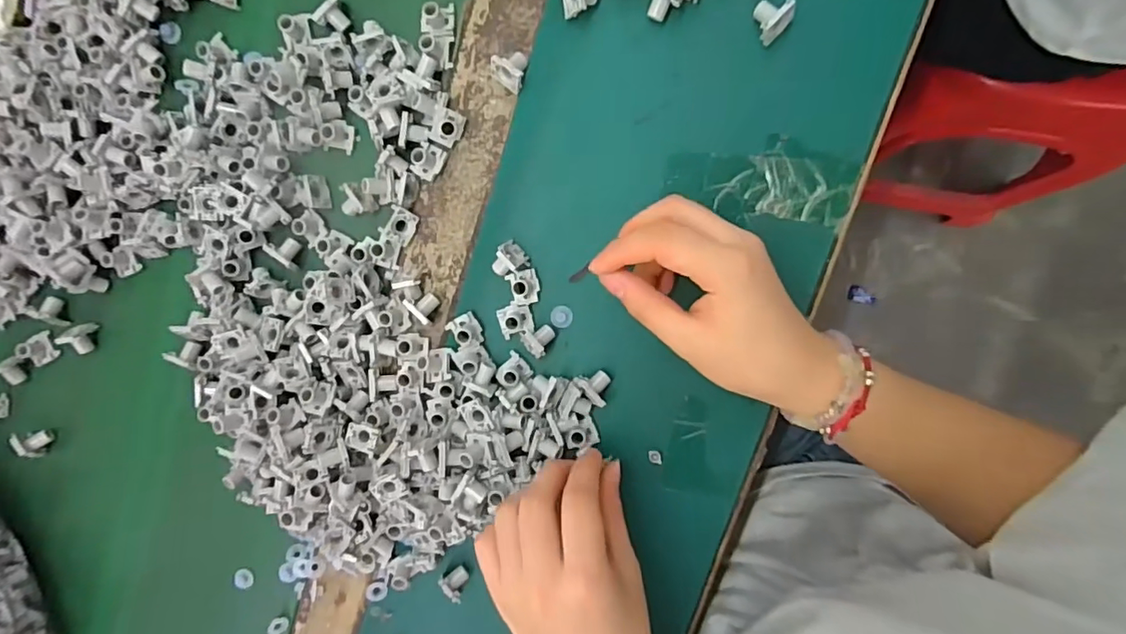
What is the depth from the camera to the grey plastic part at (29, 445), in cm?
39.7
